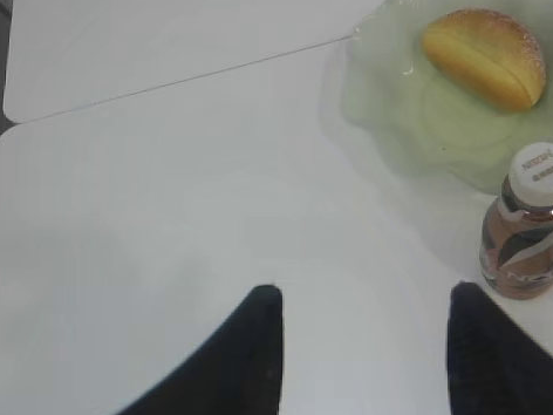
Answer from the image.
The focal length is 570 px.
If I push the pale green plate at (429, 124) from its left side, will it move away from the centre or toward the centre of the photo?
Away from the centre
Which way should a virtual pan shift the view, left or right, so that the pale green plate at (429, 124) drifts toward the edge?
Left
